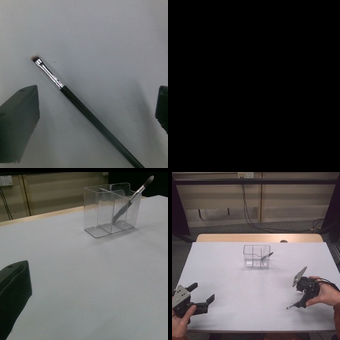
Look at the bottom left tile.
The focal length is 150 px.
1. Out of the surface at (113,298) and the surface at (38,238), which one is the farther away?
The surface at (38,238) is the farther one.
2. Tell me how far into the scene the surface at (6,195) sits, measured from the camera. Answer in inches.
The camera is 50.5 inches from the surface at (6,195).
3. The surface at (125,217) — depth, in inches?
About 13.8 inches from the camera.
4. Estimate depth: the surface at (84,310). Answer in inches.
That's 7.6 inches.
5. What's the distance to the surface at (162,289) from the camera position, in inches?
The depth is 8.7 inches.
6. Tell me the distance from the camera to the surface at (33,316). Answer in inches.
Roughly 7.3 inches.
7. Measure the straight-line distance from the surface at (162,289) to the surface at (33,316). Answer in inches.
~7.2 inches
